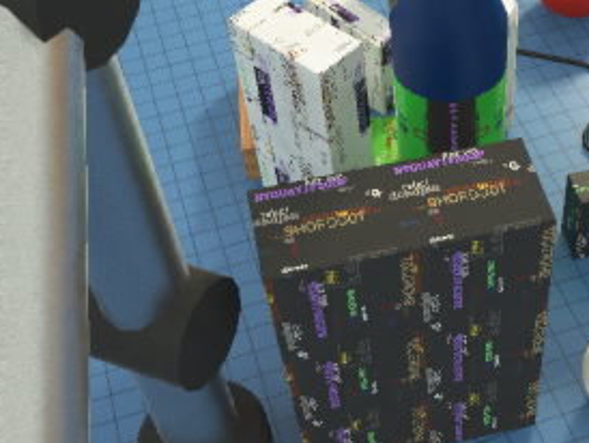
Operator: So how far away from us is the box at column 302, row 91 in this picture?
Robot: 66.8 cm
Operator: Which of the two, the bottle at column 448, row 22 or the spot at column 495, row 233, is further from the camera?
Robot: the bottle at column 448, row 22
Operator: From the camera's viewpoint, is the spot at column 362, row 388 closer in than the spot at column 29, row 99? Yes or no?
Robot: no
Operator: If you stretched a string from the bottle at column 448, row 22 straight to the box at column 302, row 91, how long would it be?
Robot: 10.5 cm
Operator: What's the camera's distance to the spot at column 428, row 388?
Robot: 61.1 cm
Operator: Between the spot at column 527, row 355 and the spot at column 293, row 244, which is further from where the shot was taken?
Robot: the spot at column 527, row 355
